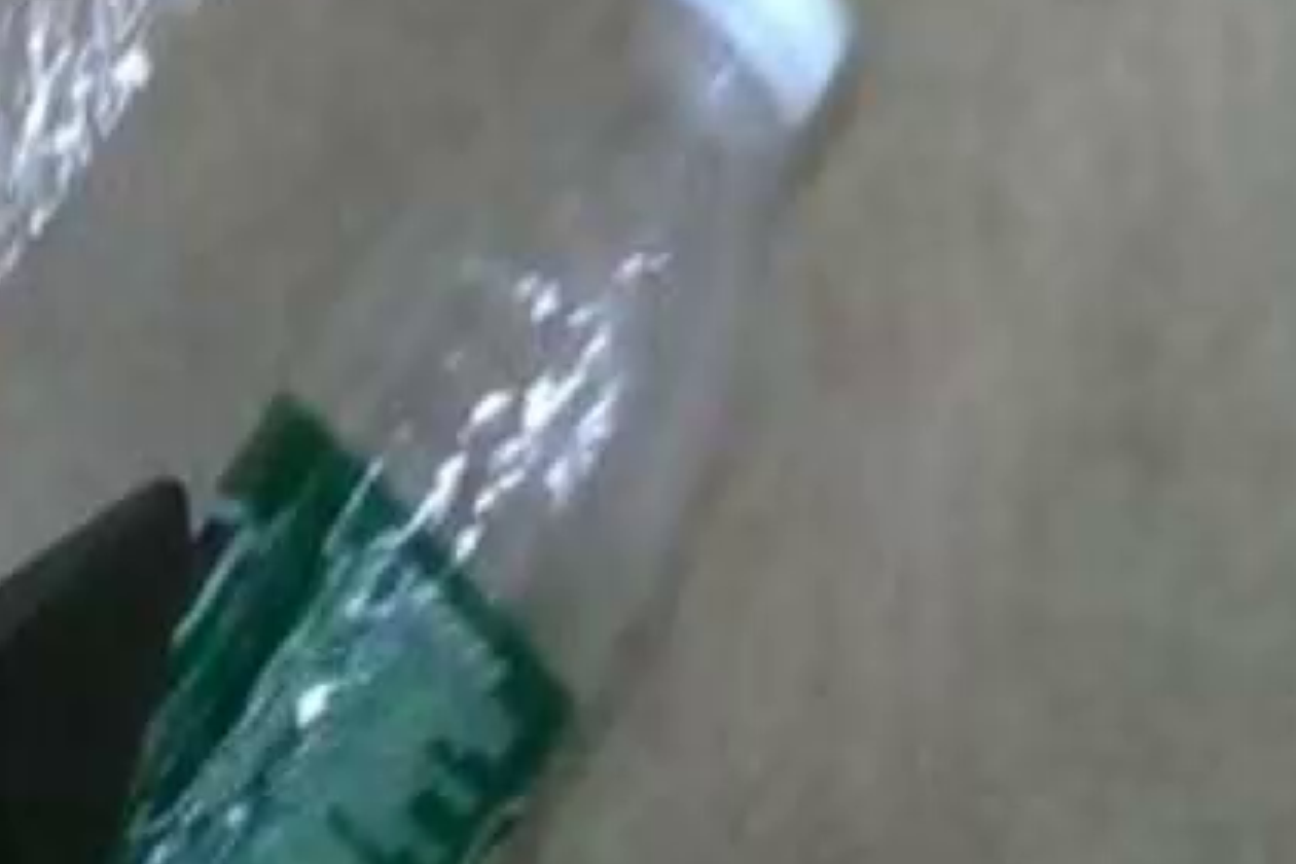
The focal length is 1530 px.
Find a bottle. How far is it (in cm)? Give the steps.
Pixel: (458, 507)
Opposite edges: (227, 477), (604, 694)
Apparent size = √((604 − 227)² + (694 − 477)²) = 435 px
True size ≈ 5.9 cm
Depth = focal length × true size ÷ apparent size = 1530 × 5.9 ÷ 435 = 20.8 cm
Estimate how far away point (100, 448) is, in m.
0.264
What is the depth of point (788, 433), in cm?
26.1
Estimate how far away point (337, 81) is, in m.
0.275
